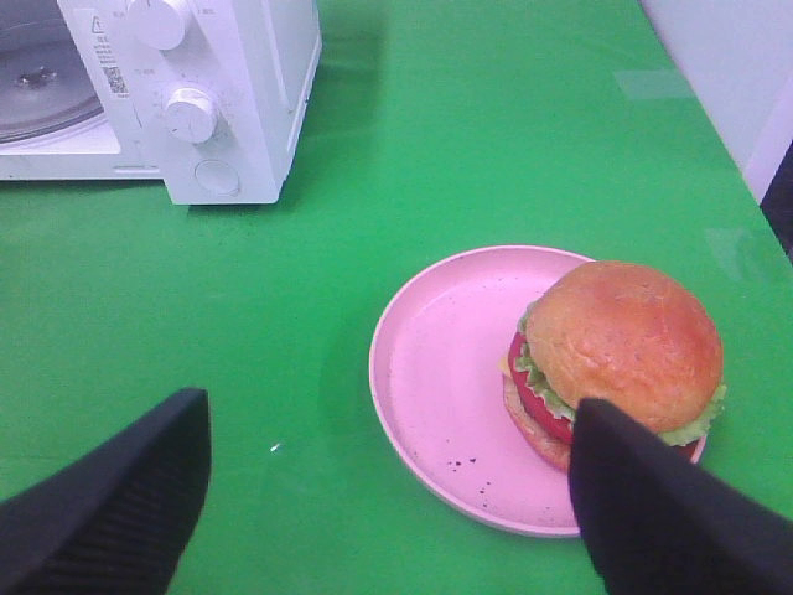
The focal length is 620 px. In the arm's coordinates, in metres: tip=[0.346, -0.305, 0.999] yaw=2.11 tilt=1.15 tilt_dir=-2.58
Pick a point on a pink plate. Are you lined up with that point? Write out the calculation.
Pink plate: at (440, 373)
Where the gripper would land, going straight down: below the image
Gap right in the image: about 0.023 m
Gap up in the image: about 0.181 m
Image right, in the arm's axes = (cos(yaw), sin(yaw)) = (cos(2.11), sin(2.11)) = (-0.513, 0.858)
Image up, in the arm's axes = (-sin(yaw), cos(yaw)) = (-0.858, -0.513)
Move = gap right * image right + gap up * image up = 0.023 * (-0.513, 0.858) + 0.181 * (-0.858, -0.513) = (-0.167, -0.073) m
Target = tip + move = (0.346, -0.305) + (-0.167, -0.073) = (0.179, -0.378) m
Distance to move = sqrt((-0.167)^2 + (-0.073)^2) = 0.182 m
Lined up (within 0.02 m)? 0.182 >= 0.02, so no
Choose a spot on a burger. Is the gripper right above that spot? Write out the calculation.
Burger: at (618, 353)
Where the gripper would land, going straight down: below the image
Gap right in the image: about 0.107 m
Gap up in the image: about 0.124 m
Image right, in the arm's axes = (cos(yaw), sin(yaw)) = (cos(2.11), sin(2.11)) = (-0.513, 0.858)
Image up, in the arm's axes = (-sin(yaw), cos(yaw)) = (-0.858, -0.513)
Move = gap right * image right + gap up * image up = 0.107 * (-0.513, 0.858) + 0.124 * (-0.858, -0.513) = (-0.161, 0.028) m
Target = tip + move = (0.346, -0.305) + (-0.161, 0.028) = (0.185, -0.277) m
Distance to move = sqrt((-0.161)^2 + 0.028^2) = 0.163 m
Lined up (within 0.02 m)? 0.163 >= 0.02, so no
